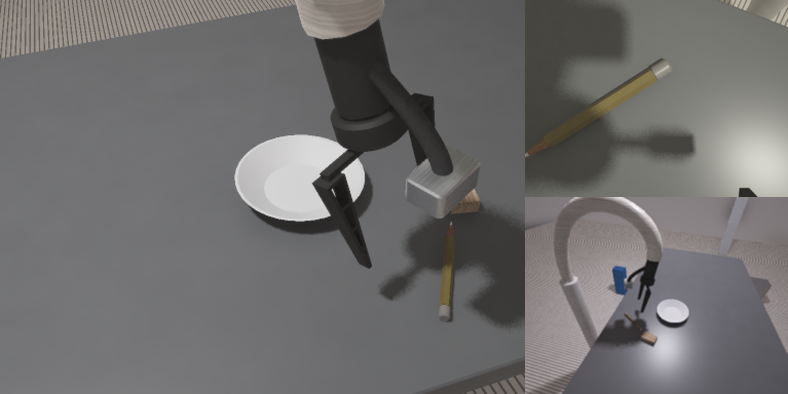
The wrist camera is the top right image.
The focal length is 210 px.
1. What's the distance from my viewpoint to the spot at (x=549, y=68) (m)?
0.152 m
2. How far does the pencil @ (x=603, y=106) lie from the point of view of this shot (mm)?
137 mm
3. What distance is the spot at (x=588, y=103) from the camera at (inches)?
5.8 in
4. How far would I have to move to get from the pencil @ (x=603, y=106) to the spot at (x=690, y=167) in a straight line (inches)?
2.7 in
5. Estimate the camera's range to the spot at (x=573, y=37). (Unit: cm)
15.1 cm
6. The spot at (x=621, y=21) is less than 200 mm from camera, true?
yes
